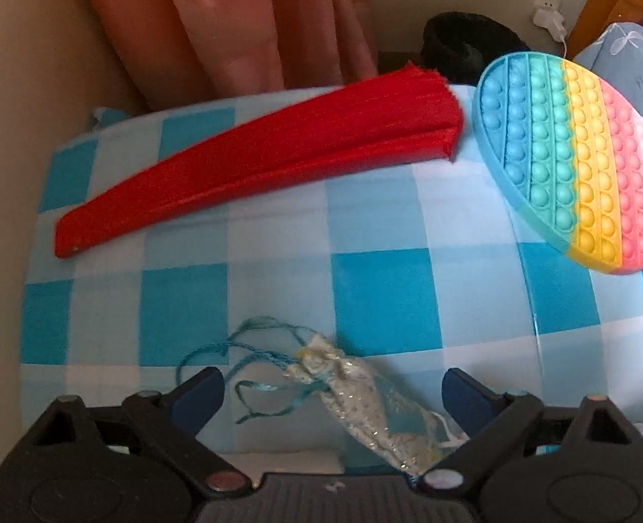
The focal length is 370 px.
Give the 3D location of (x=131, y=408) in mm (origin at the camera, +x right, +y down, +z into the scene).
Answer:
(-50, 37, 81)

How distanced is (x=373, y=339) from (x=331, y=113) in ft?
0.43

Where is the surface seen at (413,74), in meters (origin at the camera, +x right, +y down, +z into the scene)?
(0.058, -0.121, 0.212)

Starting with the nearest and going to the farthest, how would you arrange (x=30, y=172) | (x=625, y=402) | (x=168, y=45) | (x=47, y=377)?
(x=625, y=402), (x=47, y=377), (x=30, y=172), (x=168, y=45)

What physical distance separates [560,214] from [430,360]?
12.3 cm

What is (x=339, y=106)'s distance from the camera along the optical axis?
0.685 ft

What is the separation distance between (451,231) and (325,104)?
10.6cm

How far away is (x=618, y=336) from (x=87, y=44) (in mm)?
511

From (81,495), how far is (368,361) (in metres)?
0.15

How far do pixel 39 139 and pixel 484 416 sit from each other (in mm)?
340

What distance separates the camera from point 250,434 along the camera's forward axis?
17.2 centimetres

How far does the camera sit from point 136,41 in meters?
0.30

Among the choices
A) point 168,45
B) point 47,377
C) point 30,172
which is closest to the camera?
point 47,377

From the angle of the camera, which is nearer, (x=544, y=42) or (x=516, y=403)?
(x=516, y=403)

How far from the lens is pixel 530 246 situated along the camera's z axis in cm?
19.9

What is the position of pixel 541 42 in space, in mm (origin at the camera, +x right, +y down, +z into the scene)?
(640, -667, 817)

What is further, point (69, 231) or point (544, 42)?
point (544, 42)

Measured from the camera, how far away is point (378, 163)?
0.705 feet

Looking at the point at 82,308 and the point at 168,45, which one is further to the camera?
the point at 168,45

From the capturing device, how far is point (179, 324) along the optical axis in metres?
0.19

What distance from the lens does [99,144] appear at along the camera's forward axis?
0.24 metres

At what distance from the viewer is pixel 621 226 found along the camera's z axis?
0.625 ft

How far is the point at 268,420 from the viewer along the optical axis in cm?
17.4
